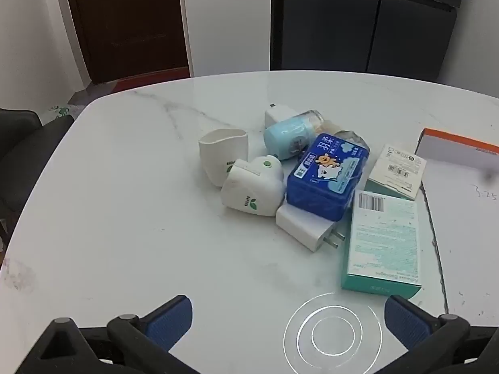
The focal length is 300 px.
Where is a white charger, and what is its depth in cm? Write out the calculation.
Pixel: (309, 228)
Opposite edges: (276, 216), (332, 240)
Apparent size = sqrt((332 - 276)^2 + (240 - 216)^2) = 61 px
Actual size: about 5.9 cm
Depth = focal length * actual size / apparent size = 300 * 5.9 / 61 = 29.0 cm
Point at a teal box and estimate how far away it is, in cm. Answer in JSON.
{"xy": [381, 263], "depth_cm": 25.2}
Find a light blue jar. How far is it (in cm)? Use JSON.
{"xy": [287, 137], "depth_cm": 32.9}
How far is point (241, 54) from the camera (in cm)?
109.5
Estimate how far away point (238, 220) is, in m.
0.309
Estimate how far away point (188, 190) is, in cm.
32.9
